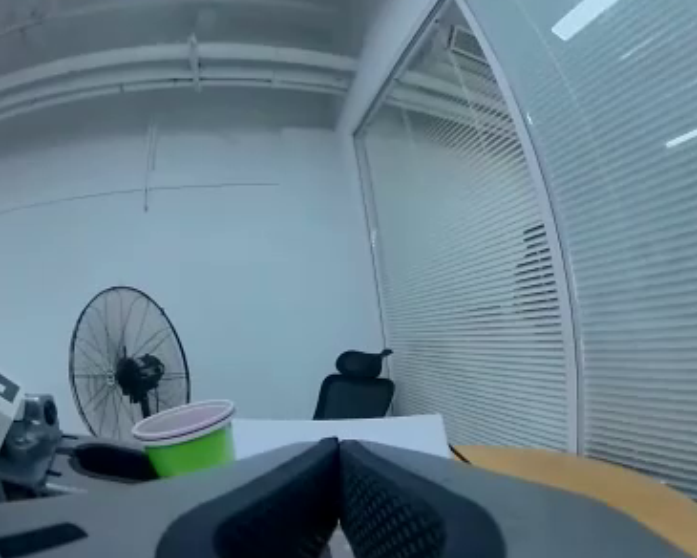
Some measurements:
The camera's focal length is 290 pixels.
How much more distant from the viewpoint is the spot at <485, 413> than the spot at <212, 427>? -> ~80 cm.
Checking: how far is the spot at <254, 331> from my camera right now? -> ~170 cm.
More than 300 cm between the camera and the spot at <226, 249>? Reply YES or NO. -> NO.
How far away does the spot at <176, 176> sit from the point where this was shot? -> ~173 cm.
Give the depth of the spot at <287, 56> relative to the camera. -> ~156 cm.
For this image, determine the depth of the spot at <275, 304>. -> ~177 cm.
